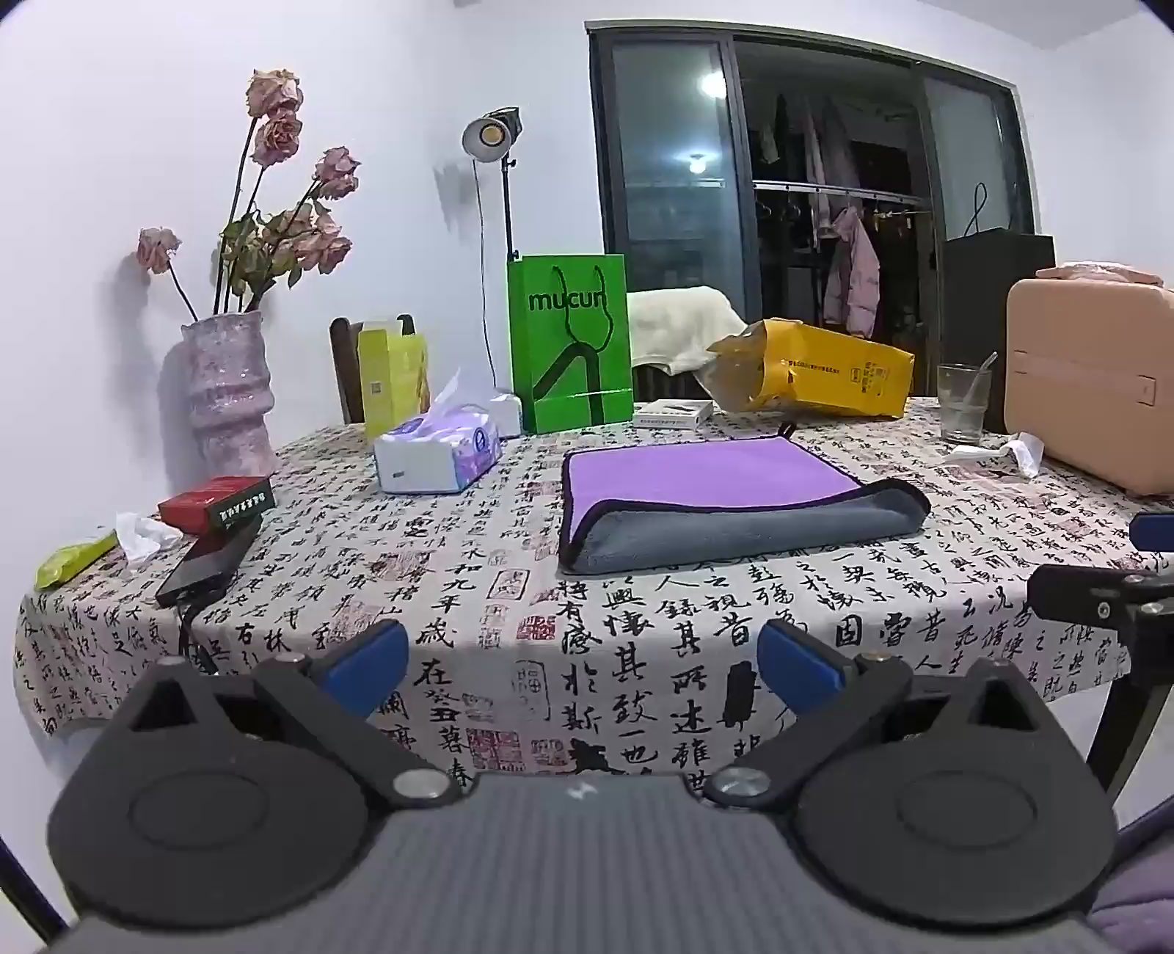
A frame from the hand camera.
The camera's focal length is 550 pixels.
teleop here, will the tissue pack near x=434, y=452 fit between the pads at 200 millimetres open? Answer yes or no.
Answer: yes
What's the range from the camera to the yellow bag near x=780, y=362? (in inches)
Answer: 27.7 inches or so.
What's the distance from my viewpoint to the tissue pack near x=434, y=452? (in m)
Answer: Estimated at 0.549 metres.
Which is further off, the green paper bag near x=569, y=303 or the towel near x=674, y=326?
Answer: The towel sits farther back.
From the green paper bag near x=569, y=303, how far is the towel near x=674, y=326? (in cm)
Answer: Straight line: 98.0 centimetres.
